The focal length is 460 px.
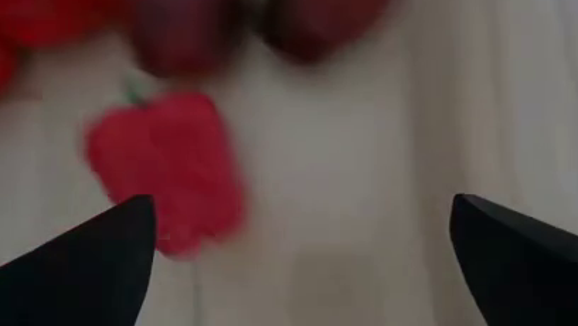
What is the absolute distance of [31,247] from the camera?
0.241 meters

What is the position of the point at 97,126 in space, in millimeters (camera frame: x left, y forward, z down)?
(81, 188, -15)

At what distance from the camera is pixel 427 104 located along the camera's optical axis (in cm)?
24.7

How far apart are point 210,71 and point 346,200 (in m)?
0.095

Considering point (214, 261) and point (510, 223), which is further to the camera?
point (214, 261)

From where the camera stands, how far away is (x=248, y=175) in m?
0.244

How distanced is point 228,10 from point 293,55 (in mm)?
37

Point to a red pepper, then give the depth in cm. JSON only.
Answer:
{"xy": [166, 165], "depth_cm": 18.6}

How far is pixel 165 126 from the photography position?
186mm

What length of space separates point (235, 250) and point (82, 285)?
170 millimetres

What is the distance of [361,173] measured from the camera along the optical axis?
0.799 feet

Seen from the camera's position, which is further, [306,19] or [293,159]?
[293,159]

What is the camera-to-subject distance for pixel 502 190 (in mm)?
241

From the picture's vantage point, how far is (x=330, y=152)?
245mm

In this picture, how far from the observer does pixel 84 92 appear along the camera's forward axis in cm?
25.1

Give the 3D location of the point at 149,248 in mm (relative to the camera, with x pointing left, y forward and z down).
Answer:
(31, 102, 19)

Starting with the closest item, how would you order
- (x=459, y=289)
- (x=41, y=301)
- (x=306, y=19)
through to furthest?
(x=41, y=301), (x=306, y=19), (x=459, y=289)

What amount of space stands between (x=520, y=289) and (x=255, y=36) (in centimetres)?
20.0
